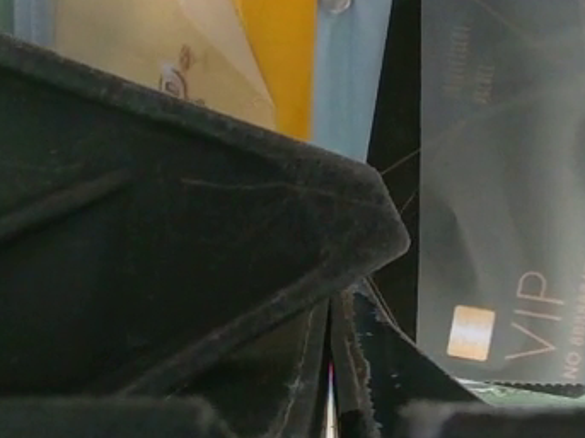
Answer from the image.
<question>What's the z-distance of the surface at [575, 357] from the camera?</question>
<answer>approximately 16.0cm</answer>
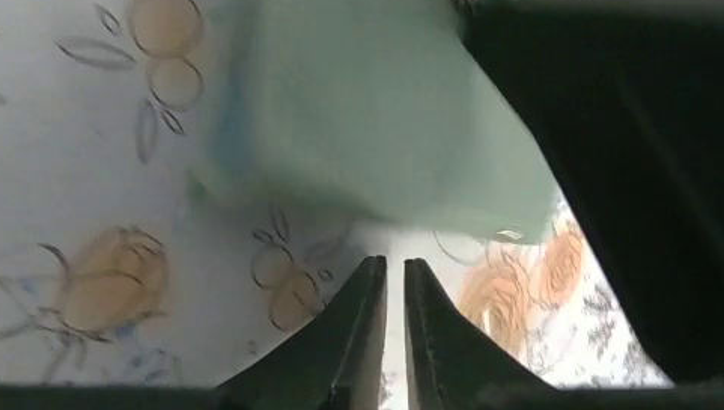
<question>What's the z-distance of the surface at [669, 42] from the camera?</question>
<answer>approximately 9.4cm</answer>
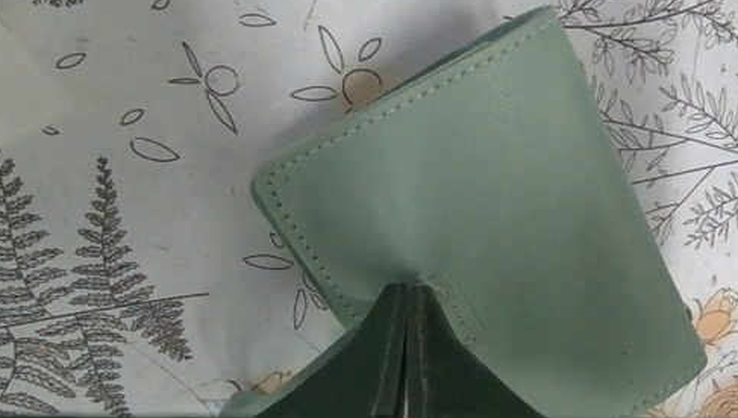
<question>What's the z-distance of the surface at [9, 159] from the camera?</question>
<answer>approximately 13.6cm</answer>
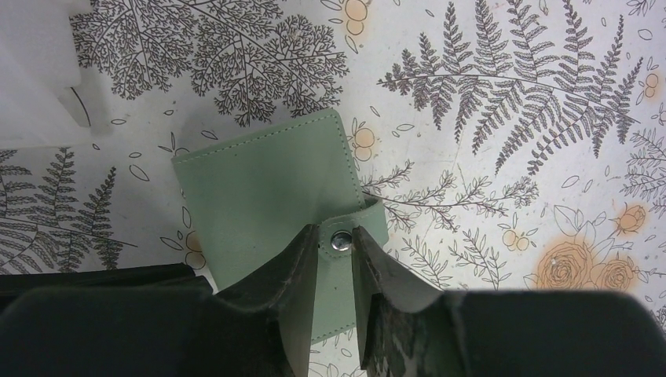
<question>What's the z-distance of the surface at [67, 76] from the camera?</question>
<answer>approximately 13.6cm</answer>
